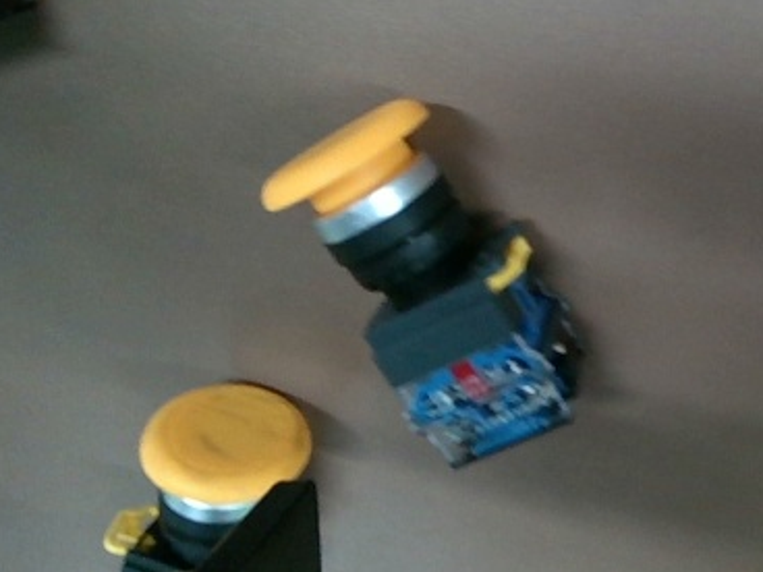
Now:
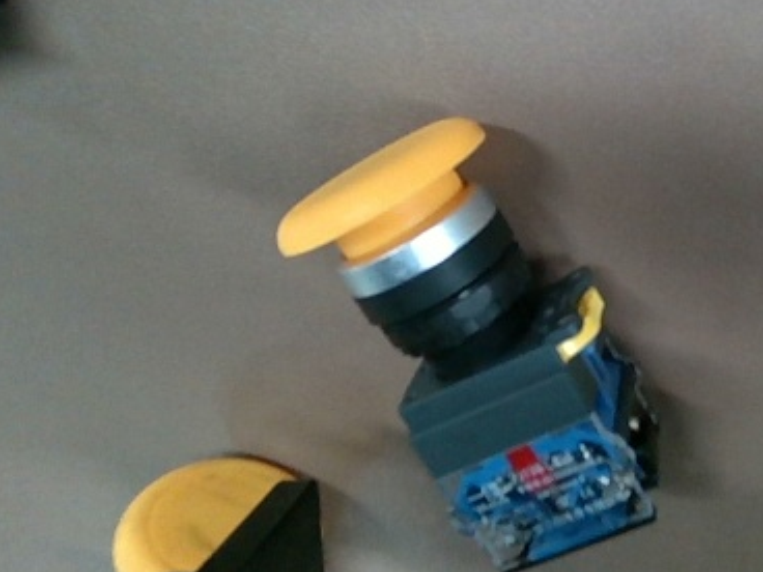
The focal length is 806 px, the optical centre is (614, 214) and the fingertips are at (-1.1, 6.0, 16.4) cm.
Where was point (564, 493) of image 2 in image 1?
[497, 399]
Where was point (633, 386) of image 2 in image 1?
[560, 317]
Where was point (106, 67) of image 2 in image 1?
[118, 60]
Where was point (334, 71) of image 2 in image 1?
[307, 61]
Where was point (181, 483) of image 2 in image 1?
[192, 404]
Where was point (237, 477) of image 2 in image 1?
[239, 398]
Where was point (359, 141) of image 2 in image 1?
[328, 118]
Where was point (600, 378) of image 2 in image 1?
[527, 309]
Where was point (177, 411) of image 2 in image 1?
[187, 345]
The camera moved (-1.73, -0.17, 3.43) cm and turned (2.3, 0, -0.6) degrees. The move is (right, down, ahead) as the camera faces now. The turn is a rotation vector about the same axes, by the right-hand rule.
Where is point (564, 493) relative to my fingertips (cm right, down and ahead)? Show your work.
Same point in image 1: (497, 399)
Lens distortion: small
With the camera's turn undone = (497, 399) rotated by (-2.3, 0, 0.6) degrees = (494, 432)
Shift in x = 494 - 564 = -70 px
Pixels from centre = 494 - 614 = -120 px
Depth = (focal length * move right - pixels from centre * move ahead) / shift = (806 * (-1.73) - (-120) * 3.43) / (-70) = (-1394.38 - (-411.6)) / (-70) = -982.78 / (-70) = 14.0 cm
Right of the camera = (x - centre x) * depth / focal length = (564 - 614) * 14.0 / 806 = -0.9 cm
Down from the camera = (y - centre y) * depth / focal length = (493 - 214) * 14.0 / 806 = 4.8 cm
From the fingertips = (right, down, depth) - fingertips = (-0.9, 4.8, 14.0) - (-1.1, 6.0, 16.4) = (0.2, -1.2, -2.4) cm
Would closing now pinch that exact spot? maybe
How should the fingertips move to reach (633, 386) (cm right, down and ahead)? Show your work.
Same point in image 1: (560, 317)
Lens distortion: small
With the camera's turn undone = (560, 317) rotated by (-2.3, 0, 0.6) degrees = (558, 349)
Shift in x = 558 - 633 = -75 px
Pixels from centre = 558 - 614 = -56 px
Depth = (focal length * move right - pixels from centre * move ahead) / shift = (806 * (-1.73) - (-56) * 3.43) / (-75) = (-1394.38 - (-192.08)) / (-75) = -1202.3 / (-75) = 16.0 cm
Right of the camera = (x - centre x) * depth / focal length = (633 - 614) * 16.0 / 806 = 0.4 cm
Down from the camera = (y - centre y) * depth / focal length = (386 - 214) * 16.0 / 806 = 3.4 cm
From the fingertips = (right, down, depth) - fingertips = (0.4, 3.4, 16.0) - (-1.1, 6.0, 16.4) = (1.5, -2.6, -0.4) cm
Would closing now pinch that exact spot? no
